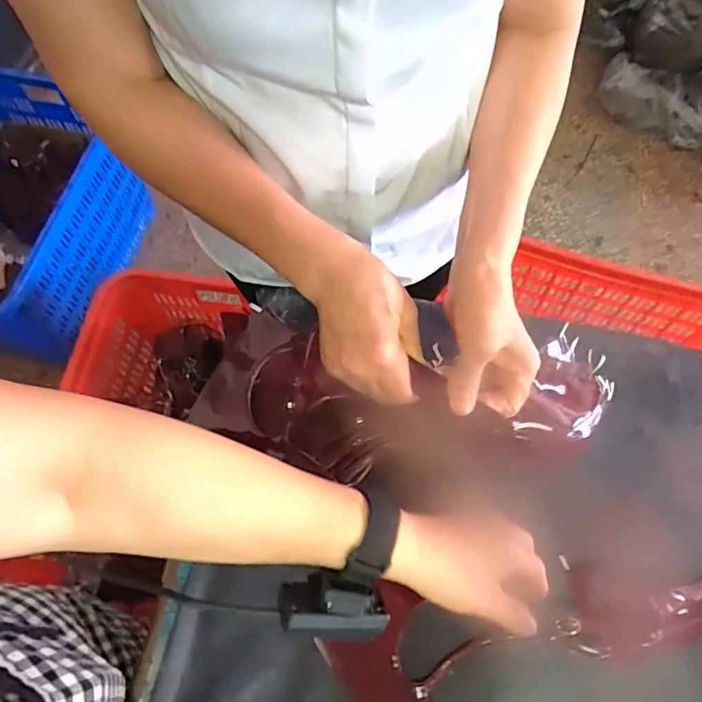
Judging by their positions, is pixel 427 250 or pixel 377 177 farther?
pixel 427 250

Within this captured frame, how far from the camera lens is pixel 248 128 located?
0.412 m

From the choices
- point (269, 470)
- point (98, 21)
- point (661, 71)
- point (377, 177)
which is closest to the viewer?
point (269, 470)

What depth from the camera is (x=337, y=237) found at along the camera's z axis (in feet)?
1.260

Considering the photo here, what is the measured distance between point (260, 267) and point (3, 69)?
1258mm

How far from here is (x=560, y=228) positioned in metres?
1.429

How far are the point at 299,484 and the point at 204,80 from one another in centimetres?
28.7

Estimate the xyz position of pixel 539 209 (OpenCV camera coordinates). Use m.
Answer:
(0.535, -0.389, 1.450)

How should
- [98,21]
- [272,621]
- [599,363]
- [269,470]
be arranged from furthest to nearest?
[599,363] → [272,621] → [98,21] → [269,470]

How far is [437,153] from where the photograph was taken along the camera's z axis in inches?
16.67

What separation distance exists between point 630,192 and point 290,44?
137.2 cm

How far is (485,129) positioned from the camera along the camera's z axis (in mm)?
427

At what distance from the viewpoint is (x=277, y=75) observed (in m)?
0.361

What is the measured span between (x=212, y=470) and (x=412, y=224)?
30.7 centimetres

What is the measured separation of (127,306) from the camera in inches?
49.32

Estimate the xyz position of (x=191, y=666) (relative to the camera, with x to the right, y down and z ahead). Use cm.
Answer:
(-14.1, 28.5, 46.2)

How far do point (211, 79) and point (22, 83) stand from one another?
1338 millimetres

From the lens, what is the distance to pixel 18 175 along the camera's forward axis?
1.478 m

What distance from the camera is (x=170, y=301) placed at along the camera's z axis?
1.189 metres

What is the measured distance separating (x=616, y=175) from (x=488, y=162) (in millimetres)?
1269

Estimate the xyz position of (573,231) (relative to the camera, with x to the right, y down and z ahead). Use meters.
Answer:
(0.622, -0.325, 1.419)

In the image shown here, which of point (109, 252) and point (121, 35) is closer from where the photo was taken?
point (121, 35)
